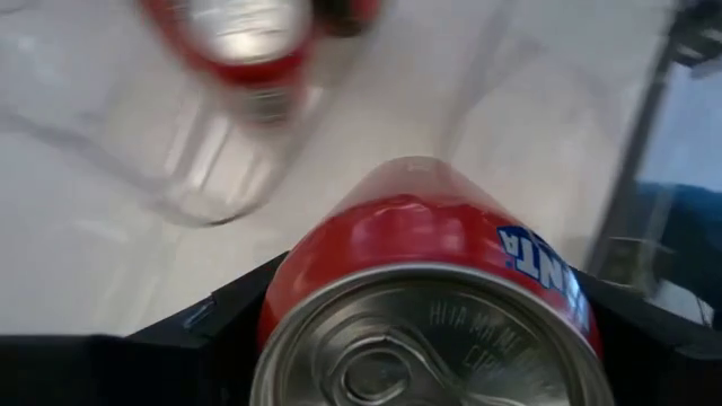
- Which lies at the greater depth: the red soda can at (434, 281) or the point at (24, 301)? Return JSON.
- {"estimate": "point at (24, 301)"}
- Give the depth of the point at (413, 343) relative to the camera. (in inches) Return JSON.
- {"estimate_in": 2.5}
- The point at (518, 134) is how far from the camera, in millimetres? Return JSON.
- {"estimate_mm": 344}
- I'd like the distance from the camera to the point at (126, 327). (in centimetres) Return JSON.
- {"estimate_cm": 27.8}
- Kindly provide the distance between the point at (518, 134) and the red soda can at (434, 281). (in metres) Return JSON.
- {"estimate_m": 0.323}
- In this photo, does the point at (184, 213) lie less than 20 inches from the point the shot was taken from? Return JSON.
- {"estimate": true}
